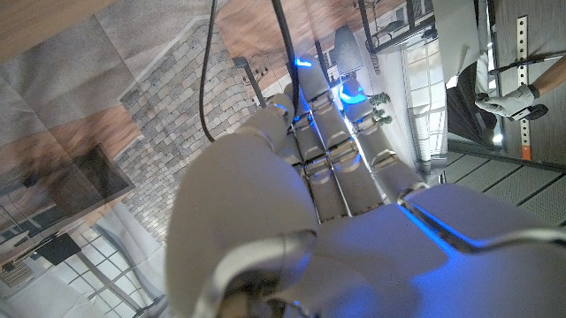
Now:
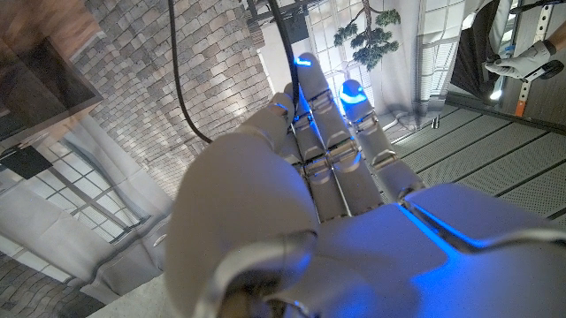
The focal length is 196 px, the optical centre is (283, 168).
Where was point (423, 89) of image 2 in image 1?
[422, 151]
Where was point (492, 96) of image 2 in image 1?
[494, 140]
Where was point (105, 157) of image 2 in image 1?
[129, 239]
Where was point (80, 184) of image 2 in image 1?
[102, 266]
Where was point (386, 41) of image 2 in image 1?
[381, 117]
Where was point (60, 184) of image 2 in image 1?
[84, 267]
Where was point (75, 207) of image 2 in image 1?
[93, 290]
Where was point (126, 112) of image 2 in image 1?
[152, 196]
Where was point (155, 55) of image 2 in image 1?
[182, 147]
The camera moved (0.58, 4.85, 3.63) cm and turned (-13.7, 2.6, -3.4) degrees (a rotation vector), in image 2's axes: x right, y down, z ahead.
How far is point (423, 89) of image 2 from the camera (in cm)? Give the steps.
Same point in image 1: (422, 151)
Lens distortion: small, but non-square pixels can throw off triangulation
Estimated depth ≈ 65.4 cm
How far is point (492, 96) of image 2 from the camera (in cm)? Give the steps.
Same point in image 1: (494, 140)
Lens distortion: small
Without the rotation = (494, 140) rotated by (13.7, -2.6, 3.4) degrees = (489, 105)
Parallax in y = 105 - 96 = 9 px, too small to triangulate
Estimated depth ≈ 156.5 cm
